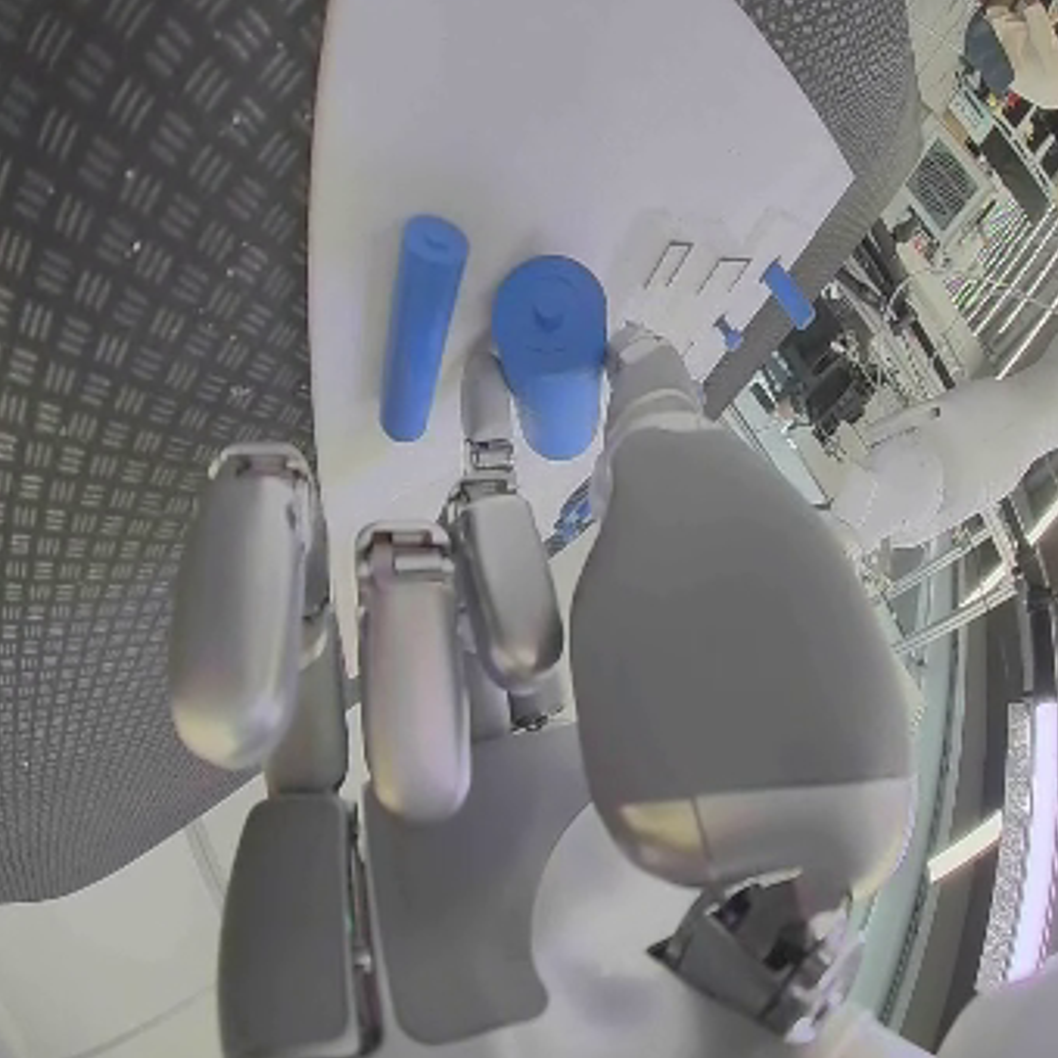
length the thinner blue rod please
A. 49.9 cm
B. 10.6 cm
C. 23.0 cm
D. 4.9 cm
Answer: D
